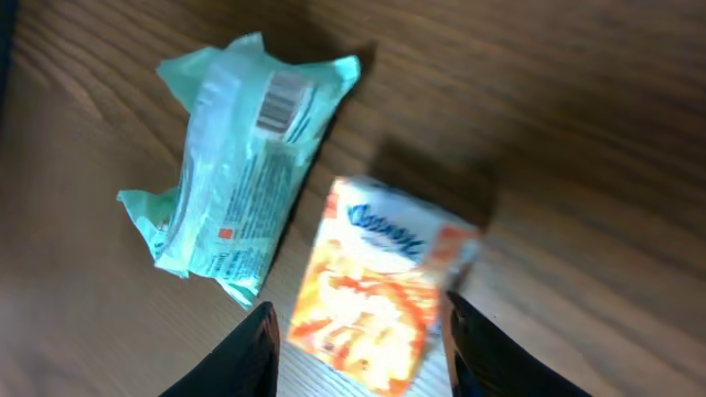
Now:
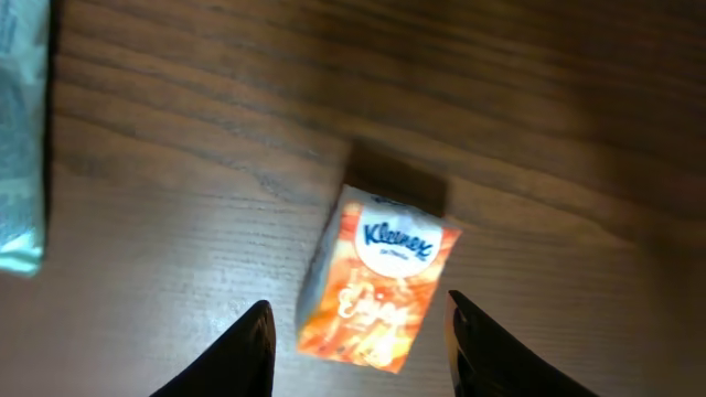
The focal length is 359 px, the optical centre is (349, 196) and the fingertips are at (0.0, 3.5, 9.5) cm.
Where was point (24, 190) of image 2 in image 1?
[264, 247]
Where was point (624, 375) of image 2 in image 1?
out of view
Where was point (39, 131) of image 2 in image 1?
[291, 202]
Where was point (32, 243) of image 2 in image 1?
[255, 284]
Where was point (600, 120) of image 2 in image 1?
out of view
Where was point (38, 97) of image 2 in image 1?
[300, 175]
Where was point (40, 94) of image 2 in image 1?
[303, 173]
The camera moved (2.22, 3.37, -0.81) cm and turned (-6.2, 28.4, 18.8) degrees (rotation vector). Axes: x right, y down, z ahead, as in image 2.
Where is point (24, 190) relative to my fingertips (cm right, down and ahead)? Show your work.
In image 1: (264, 247)
Lens distortion: small
With the camera's turn undone = (264, 247) rotated by (6.2, -28.4, -18.8) degrees = (60, 282)
Disparity in y = 282 − 190 = 92 px
Pixels from centre = 282 − 196 = 86 px
Depth = (focal length × move down − pixels from centre × move ahead) ÷ disparity = (359 × 3.37 − 86 × (-0.81)) ÷ 92 = (1209.83 − (-69.66)) ÷ 92 = 1279.49 ÷ 92 = 13.9 cm
Right of the camera = (x − centre x) × depth ÷ focal length = (24 − 349) × 13.9 ÷ 359 = -12.6 cm
Down from the camera = (y − centre y) × depth ÷ focal length = (190 − 196) × 13.9 ÷ 359 = -0.2 cm
Offset = (right, down, depth) − fingertips = (-12.6, -0.2, 13.9) − (0.0, 3.5, 9.5) = (-12.6, -3.7, 4.4) cm
Between the fingers? no
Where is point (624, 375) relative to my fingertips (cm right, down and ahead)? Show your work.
In image 1: out of view, so can't triangulate
Estimated depth ≈ 21.3 cm
Right of the camera ≈ 16.5 cm
Down from the camera ≈ 10.7 cm
Offset = (right, down, depth) − fingertips = (16.5, 10.7, 21.3) − (0.0, 3.5, 9.5) = (16.5, 7.2, 11.8) cm
Between the fingers? no
